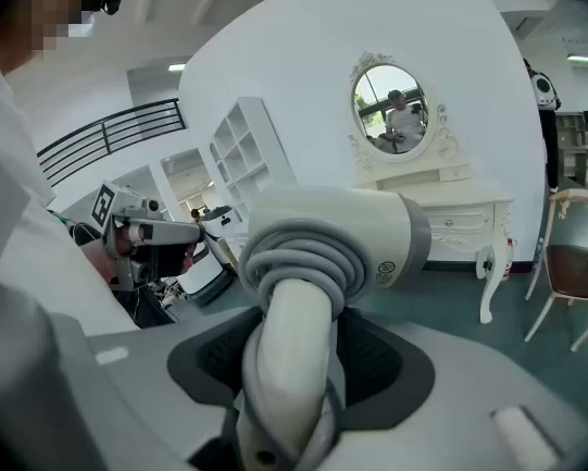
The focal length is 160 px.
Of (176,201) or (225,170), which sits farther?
(176,201)

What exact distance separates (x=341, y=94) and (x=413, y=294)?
1550 mm

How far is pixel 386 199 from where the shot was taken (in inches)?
3.64

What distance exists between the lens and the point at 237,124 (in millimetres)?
1462

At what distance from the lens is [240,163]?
1872mm

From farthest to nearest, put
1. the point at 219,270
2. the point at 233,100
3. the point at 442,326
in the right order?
the point at 219,270
the point at 233,100
the point at 442,326

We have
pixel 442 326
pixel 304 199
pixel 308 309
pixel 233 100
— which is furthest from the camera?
pixel 233 100

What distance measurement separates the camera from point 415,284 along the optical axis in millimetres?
1086

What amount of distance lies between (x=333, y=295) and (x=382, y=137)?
123.0 cm

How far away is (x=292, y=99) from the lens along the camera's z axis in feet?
3.802

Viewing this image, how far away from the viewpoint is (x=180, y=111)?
2552mm

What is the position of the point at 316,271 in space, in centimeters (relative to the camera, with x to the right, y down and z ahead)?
(1.1, 1.8, 8.0)

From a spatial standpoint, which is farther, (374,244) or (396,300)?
(396,300)

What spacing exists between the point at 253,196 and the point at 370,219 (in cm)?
208.3

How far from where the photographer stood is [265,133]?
1.389 metres

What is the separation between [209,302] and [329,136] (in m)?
2.604

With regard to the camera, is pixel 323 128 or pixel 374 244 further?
pixel 323 128

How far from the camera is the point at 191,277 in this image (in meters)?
2.143

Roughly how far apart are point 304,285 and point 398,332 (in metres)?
0.048

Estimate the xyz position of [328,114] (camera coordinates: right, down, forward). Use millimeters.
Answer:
(255, -916, 1058)

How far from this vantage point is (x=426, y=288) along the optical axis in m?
0.999

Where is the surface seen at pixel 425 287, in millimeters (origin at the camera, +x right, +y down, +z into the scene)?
(998, 404, 1011)

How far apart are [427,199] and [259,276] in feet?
2.753
